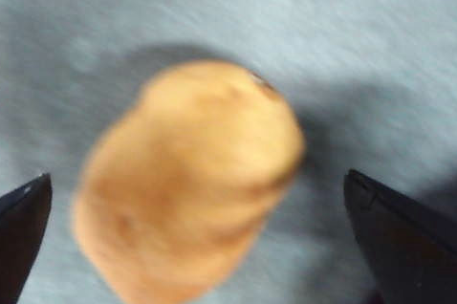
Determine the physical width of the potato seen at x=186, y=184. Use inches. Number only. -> 2.4
